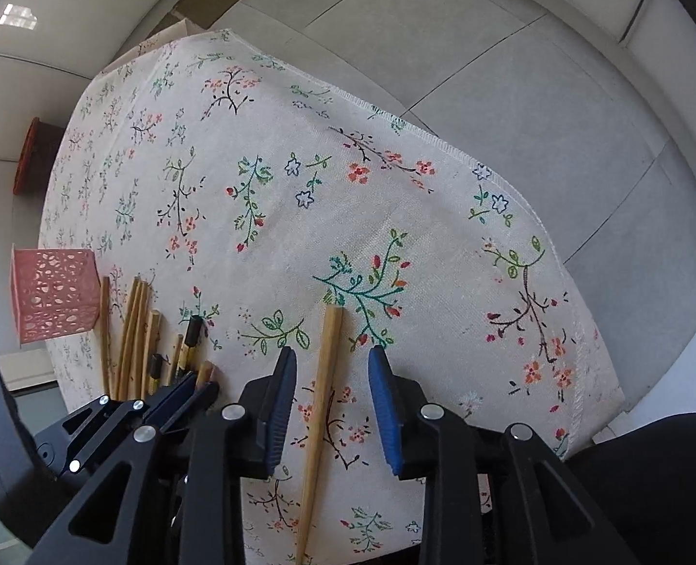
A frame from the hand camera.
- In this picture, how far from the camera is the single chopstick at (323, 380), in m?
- 0.141 meters
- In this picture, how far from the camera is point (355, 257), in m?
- 0.134 meters
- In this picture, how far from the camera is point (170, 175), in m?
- 0.176 meters
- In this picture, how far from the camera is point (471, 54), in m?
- 0.327 meters
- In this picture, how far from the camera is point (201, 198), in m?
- 0.166 meters
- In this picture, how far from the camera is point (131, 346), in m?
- 0.203 meters
